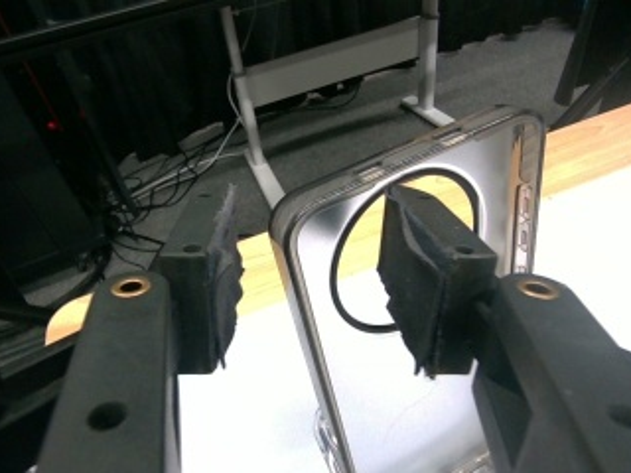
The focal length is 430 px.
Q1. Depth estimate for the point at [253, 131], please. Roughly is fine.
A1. 155 cm

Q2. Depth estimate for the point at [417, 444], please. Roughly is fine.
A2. 17 cm

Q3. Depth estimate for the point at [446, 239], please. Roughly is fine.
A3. 9 cm

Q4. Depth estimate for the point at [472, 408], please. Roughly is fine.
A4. 18 cm

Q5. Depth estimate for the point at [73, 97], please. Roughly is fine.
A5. 108 cm

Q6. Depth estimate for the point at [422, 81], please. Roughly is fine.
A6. 170 cm

